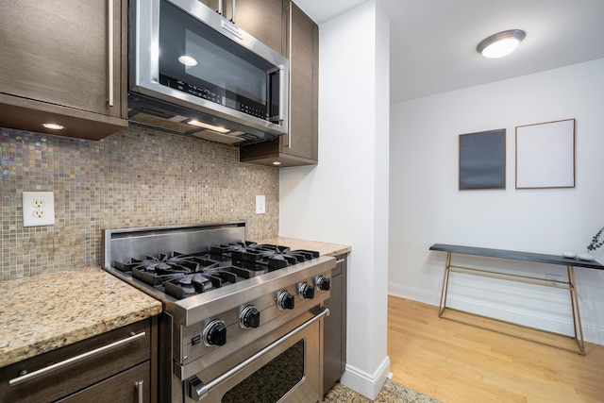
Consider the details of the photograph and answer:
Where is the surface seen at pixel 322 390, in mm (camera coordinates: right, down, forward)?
(111, 1032, 1413)

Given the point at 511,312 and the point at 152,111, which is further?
the point at 511,312

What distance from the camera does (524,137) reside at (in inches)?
100.0

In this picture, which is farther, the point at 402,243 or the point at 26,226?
the point at 402,243

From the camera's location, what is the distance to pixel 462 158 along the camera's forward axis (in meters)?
2.86

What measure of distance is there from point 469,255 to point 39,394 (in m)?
3.27

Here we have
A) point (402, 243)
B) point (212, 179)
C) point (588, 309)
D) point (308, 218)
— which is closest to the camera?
point (212, 179)

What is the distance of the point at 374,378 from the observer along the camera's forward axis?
63.1 inches

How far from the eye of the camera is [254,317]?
887 mm

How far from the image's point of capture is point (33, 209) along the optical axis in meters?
0.99

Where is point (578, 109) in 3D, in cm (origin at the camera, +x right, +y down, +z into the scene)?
(249, -82, 232)

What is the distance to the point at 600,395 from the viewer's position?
164cm

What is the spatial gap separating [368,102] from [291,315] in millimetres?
1310

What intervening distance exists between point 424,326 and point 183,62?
113 inches

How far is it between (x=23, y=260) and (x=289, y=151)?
4.15 ft

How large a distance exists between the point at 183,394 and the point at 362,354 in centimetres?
121

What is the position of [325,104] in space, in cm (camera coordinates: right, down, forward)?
(16, -68, 181)

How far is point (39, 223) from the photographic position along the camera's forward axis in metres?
1.00

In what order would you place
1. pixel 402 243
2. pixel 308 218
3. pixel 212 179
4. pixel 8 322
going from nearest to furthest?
pixel 8 322, pixel 212 179, pixel 308 218, pixel 402 243

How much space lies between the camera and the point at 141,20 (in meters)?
0.89

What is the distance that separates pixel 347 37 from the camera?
171 cm

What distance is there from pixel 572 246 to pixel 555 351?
926 mm

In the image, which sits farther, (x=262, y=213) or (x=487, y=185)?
(x=487, y=185)
